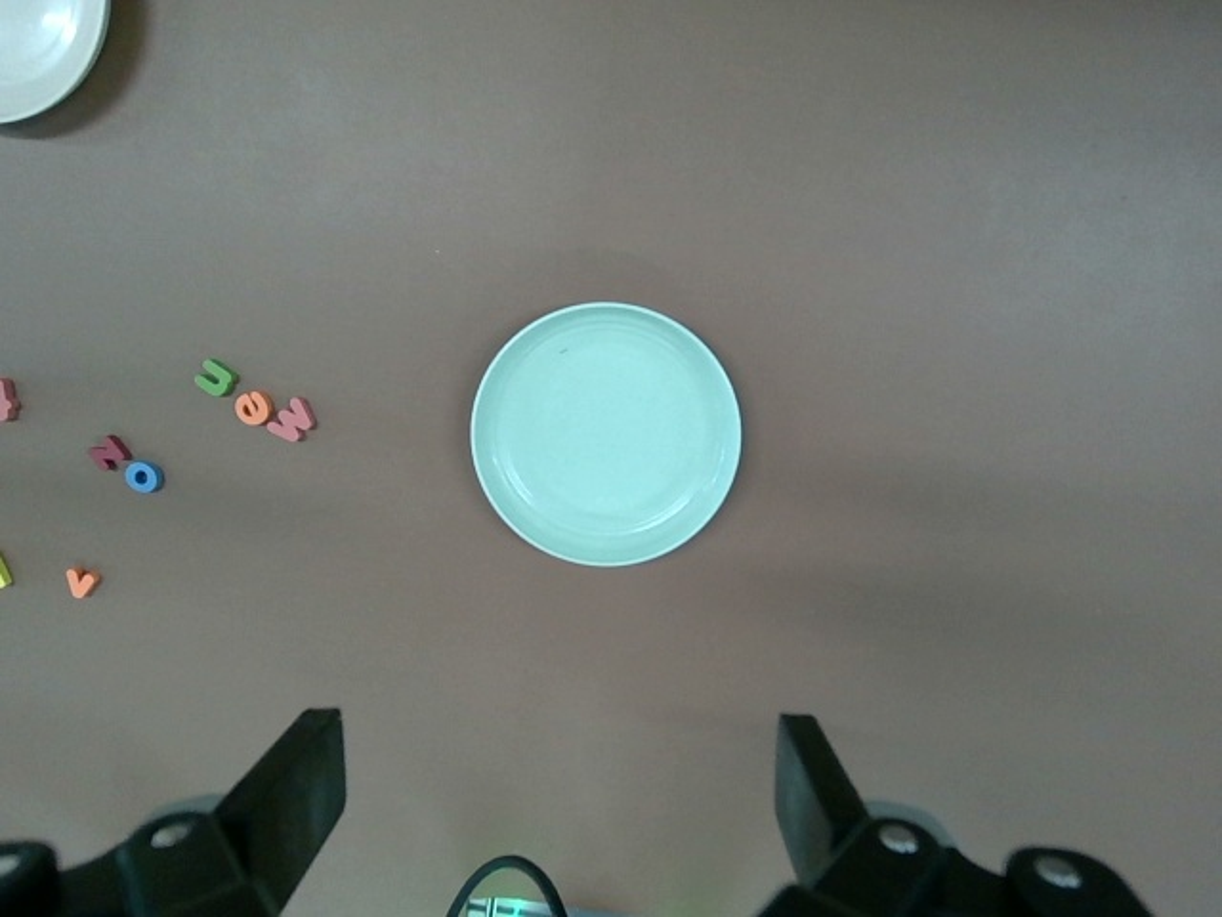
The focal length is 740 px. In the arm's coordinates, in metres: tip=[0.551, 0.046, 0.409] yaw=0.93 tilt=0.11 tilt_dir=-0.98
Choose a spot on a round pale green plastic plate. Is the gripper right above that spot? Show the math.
Round pale green plastic plate: pixel (604, 419)
Where the gripper would land: (616, 421)
Error right in the picture ≈ -0.009 m
Error up in the picture ≈ 0.002 m
Picture right, in the arm's axes = (cos(yaw), sin(yaw)) = (cos(0.93), sin(0.93)) = (0.598, 0.802)
Picture up, in the arm's axes = (-sin(yaw), cos(yaw)) = (-0.802, 0.598)
Move = error right · picture right + error up · picture up = -0.009 · (0.598, 0.802) + 0.002 · (-0.802, 0.598) = (-0.007, -0.006) m
New position = tip + move = (0.551, 0.046) + (-0.007, -0.006) = (0.544, 0.040) m
Length of the move = √((-0.007)² + (-0.006)²) = 0.009 m
Lined up (within 0.02 m)? 0.009 < 0.02, so yes
